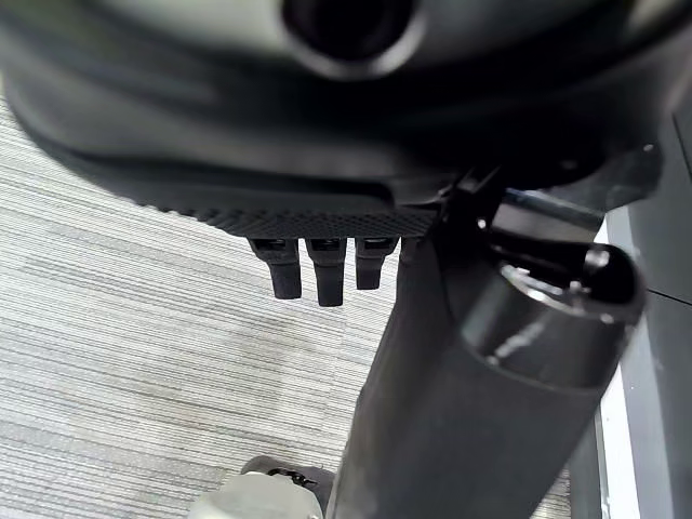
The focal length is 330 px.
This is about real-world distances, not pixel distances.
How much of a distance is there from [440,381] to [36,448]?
70.8 cm

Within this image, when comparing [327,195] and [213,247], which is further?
[213,247]

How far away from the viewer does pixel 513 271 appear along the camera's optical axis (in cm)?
6.1

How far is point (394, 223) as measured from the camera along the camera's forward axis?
3.17 inches

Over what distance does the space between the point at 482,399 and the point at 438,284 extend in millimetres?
23

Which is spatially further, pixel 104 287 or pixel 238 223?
pixel 104 287

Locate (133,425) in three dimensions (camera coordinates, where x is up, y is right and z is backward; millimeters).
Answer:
(-248, -370, -531)

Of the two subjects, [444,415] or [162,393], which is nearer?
[444,415]

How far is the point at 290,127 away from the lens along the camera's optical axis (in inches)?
1.97

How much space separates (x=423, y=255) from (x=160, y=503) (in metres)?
0.666

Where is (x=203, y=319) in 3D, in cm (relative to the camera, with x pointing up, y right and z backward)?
(-8.6, -28.7, -59.6)

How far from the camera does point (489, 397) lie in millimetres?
61

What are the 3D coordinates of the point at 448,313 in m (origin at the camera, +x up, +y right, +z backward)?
(-0.008, 0.017, -0.064)

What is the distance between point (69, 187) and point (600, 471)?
3.408ft

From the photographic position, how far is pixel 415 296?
0.075 meters

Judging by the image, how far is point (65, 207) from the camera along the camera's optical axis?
58.1 centimetres

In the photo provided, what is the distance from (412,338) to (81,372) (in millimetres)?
666

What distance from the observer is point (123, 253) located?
1.927 ft

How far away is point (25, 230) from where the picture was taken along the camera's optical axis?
0.554m

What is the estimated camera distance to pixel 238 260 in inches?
25.08

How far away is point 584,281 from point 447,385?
0.033 m
